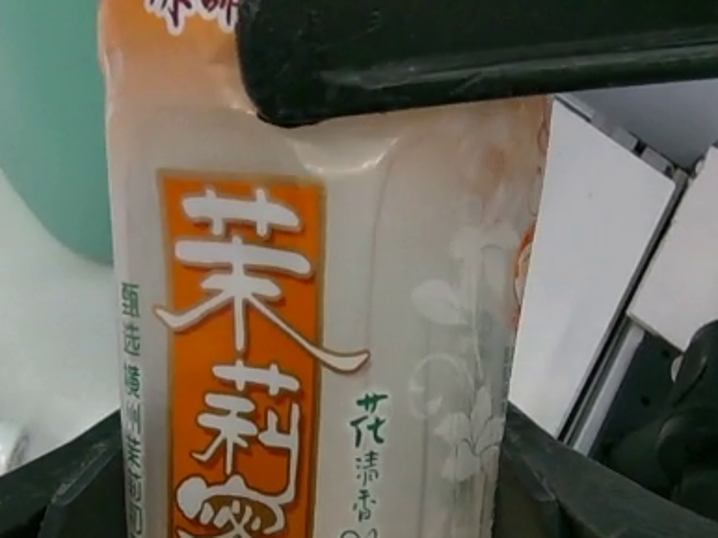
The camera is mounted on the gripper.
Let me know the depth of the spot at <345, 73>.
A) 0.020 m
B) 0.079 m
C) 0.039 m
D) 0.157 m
B

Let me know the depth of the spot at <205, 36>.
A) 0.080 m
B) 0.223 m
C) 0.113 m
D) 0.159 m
A

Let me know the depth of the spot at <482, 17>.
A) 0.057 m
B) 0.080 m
B

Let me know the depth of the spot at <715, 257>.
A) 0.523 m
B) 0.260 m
A

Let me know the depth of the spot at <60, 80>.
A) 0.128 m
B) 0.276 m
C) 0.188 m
B

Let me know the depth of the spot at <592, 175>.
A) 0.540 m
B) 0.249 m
A

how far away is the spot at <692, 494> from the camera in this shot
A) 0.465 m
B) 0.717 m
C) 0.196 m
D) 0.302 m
D

